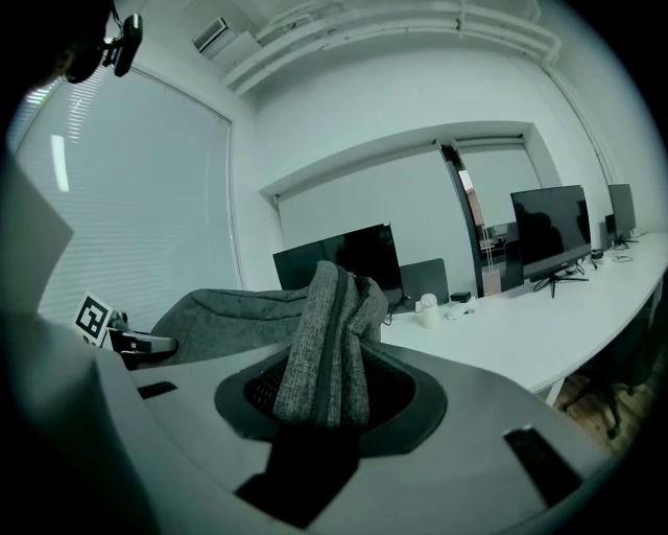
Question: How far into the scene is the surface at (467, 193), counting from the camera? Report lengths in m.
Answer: about 0.794 m

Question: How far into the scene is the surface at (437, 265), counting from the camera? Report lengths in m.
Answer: about 0.686 m

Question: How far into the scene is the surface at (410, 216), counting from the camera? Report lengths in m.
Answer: about 0.888 m

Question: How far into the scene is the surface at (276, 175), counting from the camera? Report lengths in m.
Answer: about 1.003 m

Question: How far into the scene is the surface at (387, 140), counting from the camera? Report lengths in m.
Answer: about 0.782 m

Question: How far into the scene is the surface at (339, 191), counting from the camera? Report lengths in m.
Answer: about 1.023 m

